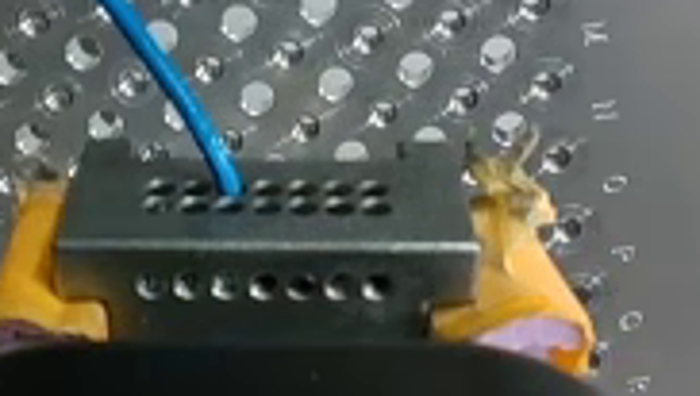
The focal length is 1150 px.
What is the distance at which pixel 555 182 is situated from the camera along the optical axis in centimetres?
29.8

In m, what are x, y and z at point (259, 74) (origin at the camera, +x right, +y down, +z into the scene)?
(-0.023, -0.031, 0.286)

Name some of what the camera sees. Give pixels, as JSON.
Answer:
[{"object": "connector", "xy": [263, 209]}]

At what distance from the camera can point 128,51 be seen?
0.932ft

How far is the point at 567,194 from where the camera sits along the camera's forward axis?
0.30m

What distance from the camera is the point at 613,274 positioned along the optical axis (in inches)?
12.16

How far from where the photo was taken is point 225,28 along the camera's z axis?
0.28m

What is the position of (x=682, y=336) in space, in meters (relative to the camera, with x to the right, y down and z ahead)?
(0.088, 0.037, 0.317)

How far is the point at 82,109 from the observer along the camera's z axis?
0.29 meters

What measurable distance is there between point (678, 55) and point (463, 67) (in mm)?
51

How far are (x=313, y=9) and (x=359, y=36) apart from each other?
1.3cm

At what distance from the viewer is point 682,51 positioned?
0.925 ft

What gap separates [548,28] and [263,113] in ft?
0.24

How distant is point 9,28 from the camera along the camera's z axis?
0.28 m
